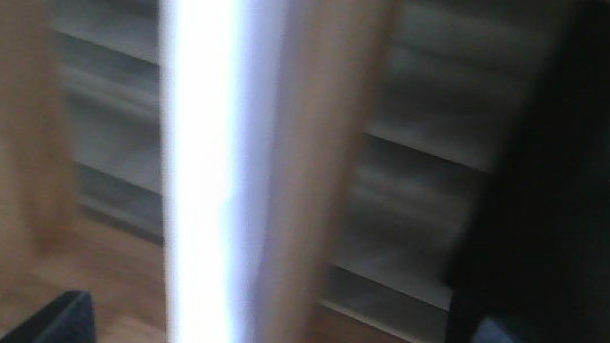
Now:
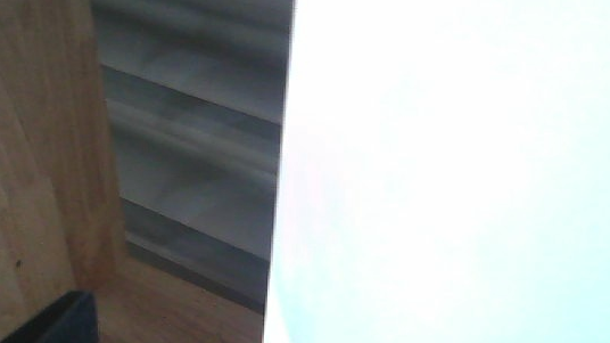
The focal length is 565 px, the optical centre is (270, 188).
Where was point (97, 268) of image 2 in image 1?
[53, 227]
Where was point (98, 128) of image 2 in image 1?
[49, 92]
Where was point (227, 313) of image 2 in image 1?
hidden
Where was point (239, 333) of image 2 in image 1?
hidden
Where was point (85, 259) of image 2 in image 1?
[41, 218]
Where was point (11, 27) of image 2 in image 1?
out of view
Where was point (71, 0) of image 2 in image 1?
out of view
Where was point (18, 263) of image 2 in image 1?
out of view
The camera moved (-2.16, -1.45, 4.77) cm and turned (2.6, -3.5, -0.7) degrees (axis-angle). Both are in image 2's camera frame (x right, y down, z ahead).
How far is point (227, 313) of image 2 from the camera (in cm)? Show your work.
In image 1: hidden, so can't triangulate
Depth by eye ≈ 63.1 cm
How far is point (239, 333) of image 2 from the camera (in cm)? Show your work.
In image 1: hidden, so can't triangulate
Depth by eye ≈ 61.4 cm
